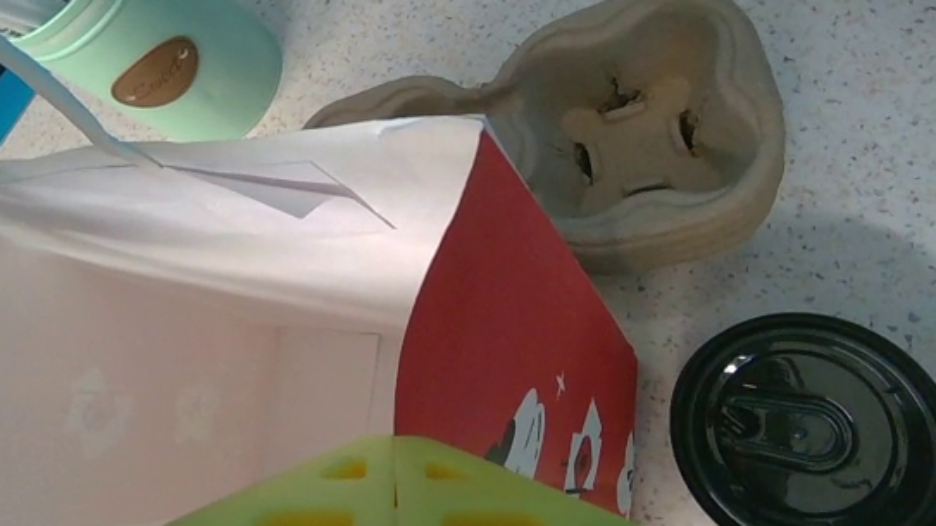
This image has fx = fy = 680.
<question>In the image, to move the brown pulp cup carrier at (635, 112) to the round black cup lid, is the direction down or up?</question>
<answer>Down</answer>
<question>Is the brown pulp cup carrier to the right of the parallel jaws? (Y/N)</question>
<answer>Y</answer>
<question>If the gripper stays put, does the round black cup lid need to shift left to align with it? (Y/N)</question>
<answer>Y</answer>
